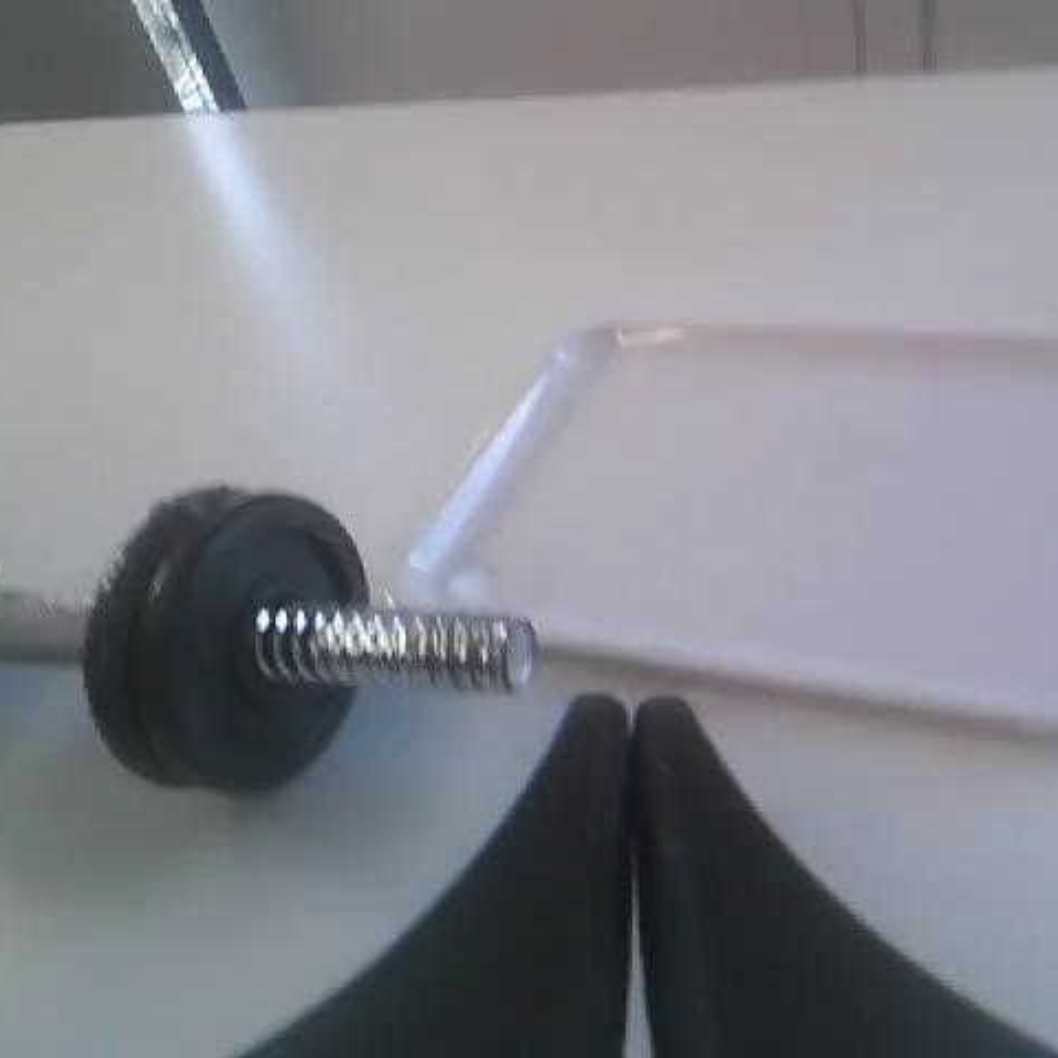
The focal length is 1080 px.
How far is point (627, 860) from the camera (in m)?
0.103
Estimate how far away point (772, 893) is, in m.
0.079
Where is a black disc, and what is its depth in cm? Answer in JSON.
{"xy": [236, 732], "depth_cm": 30.9}
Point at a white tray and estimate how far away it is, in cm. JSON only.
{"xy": [893, 519], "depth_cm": 41.0}
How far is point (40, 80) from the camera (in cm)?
124.6
